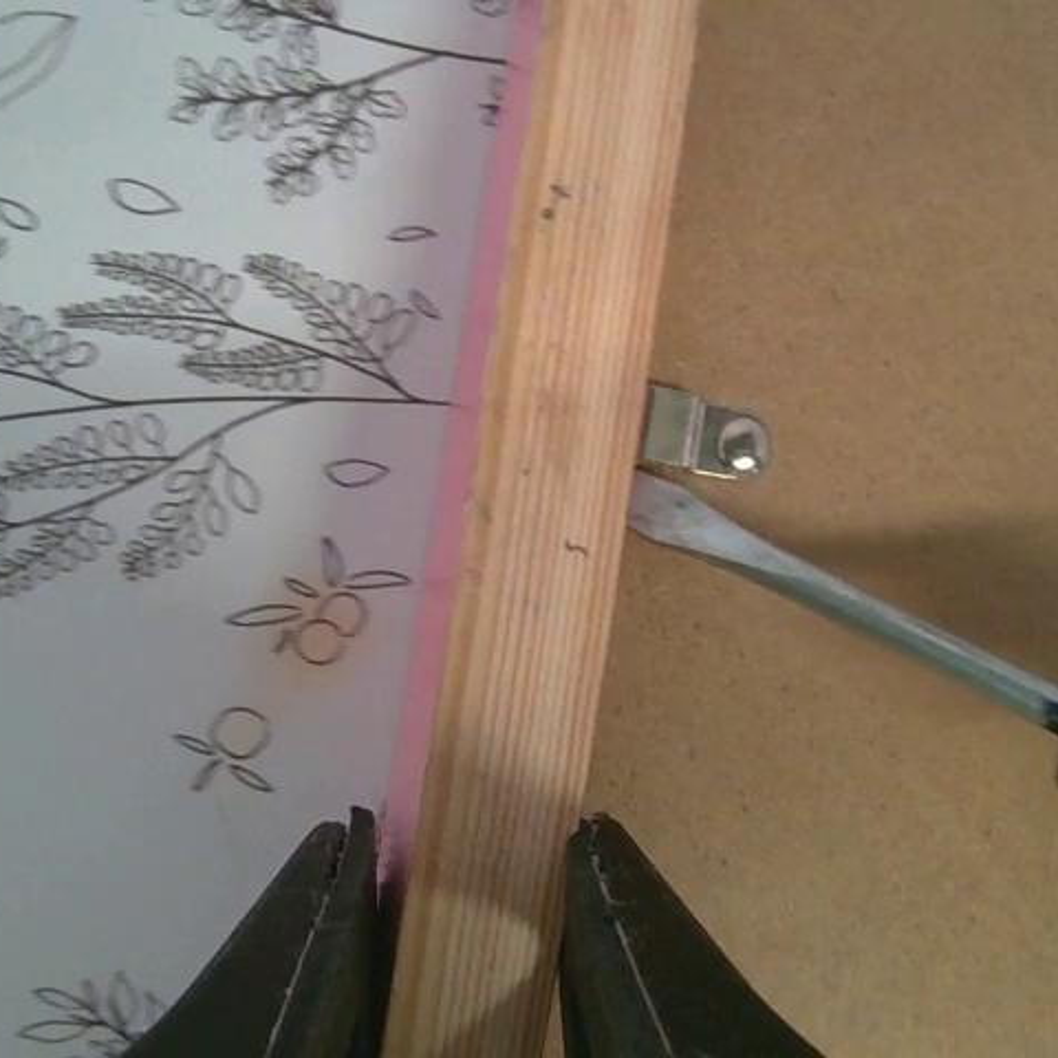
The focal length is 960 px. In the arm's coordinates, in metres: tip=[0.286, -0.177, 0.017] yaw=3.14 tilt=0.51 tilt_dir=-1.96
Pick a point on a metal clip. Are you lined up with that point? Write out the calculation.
Metal clip: pixel (706, 433)
Spot straight below the gripper: (465, 871)
Gap right in the image ≈ 0.026 m
Gap up in the image ≈ 0.044 m
Image right, in the arm's axes = (cos(yaw), sin(yaw)) = (cos(3.14), sin(3.14)) = (-1.000, 0.002)
Image up, in the arm's axes = (-sin(yaw), cos(yaw)) = (-0.002, -1.000)
Move = gap right × image right + gap up × image up = 0.026 × (-1.000, 0.002) + 0.044 × (-0.002, -1.000) = (-0.026, -0.044) m
Goal = tip + move = (0.286, -0.177) + (-0.026, -0.044) = (0.260, -0.221) m
Length of the move = √((-0.026)² + (-0.044)²) = 0.051 m
Lined up (within 0.02 m)? 0.051 ≥ 0.02, so no
